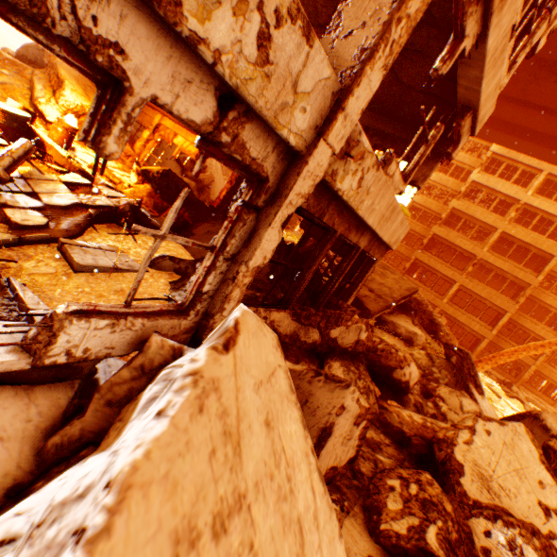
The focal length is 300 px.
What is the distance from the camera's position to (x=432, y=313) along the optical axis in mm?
12274

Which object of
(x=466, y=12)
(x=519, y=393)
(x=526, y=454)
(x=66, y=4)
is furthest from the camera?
(x=519, y=393)

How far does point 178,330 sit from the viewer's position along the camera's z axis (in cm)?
323

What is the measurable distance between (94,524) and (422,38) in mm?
7509

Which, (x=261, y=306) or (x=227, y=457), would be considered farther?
(x=261, y=306)

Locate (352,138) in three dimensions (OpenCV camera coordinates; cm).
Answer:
(82, -153, 332)

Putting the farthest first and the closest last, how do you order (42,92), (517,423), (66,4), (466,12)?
(42,92) → (517,423) → (466,12) → (66,4)

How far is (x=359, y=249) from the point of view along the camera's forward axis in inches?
233

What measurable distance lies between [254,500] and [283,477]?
0.28m

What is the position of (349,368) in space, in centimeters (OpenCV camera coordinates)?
(114, 145, 476)

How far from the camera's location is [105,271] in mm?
4403

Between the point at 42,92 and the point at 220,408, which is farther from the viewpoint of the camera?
the point at 42,92

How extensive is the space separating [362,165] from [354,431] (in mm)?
3145

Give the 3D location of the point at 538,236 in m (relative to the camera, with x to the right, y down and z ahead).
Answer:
(23.28, -3.73, 26.43)

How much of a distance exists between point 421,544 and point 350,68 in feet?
14.3

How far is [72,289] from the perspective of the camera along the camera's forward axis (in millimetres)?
3894

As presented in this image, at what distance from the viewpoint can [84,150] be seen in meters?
10.5

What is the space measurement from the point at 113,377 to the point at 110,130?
179 cm

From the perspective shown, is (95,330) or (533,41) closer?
(95,330)

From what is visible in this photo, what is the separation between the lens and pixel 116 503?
1.22m

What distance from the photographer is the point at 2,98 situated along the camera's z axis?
399 inches

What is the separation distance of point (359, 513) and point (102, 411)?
2.72 m

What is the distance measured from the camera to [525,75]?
1670 centimetres
